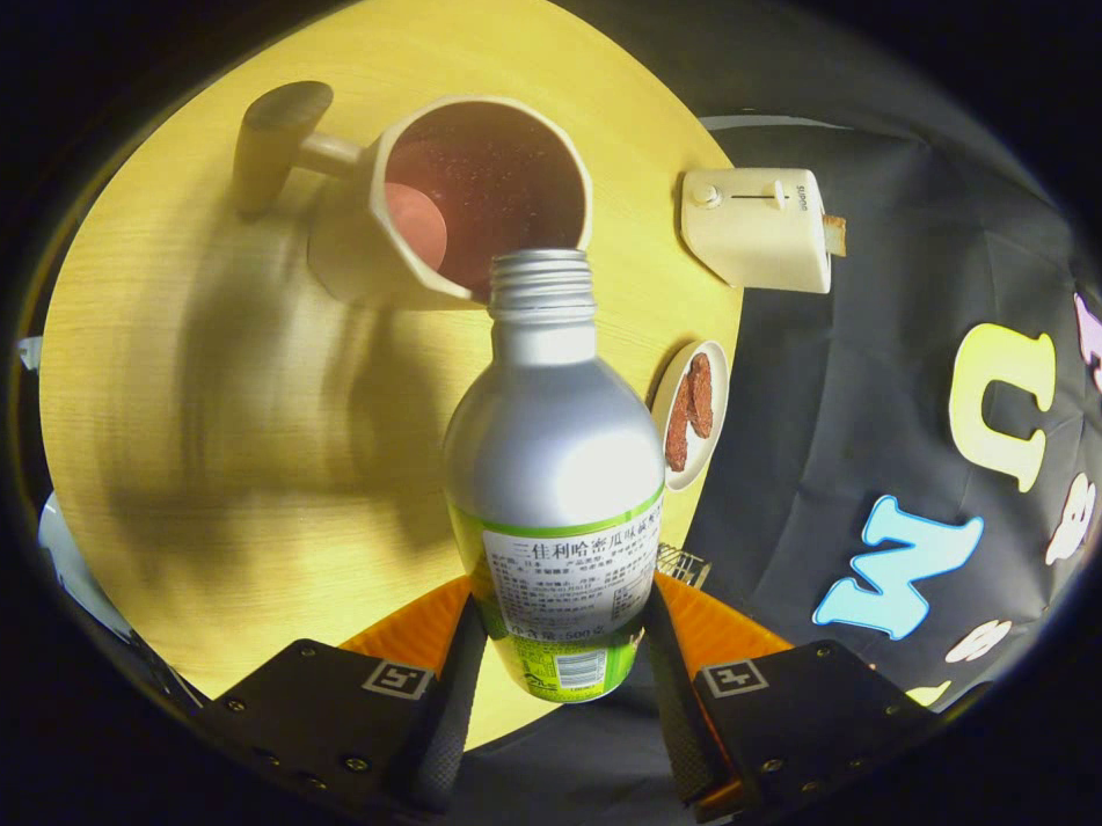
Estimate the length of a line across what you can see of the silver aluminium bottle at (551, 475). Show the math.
Real size ≈ 5.6 cm
Endpoints: (446, 483), (665, 468)
Apparent size = √((665 - 446)² + (483 - 468)²) = 220 px
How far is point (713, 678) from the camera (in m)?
0.065
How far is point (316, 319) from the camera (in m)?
0.169
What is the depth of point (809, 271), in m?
0.342
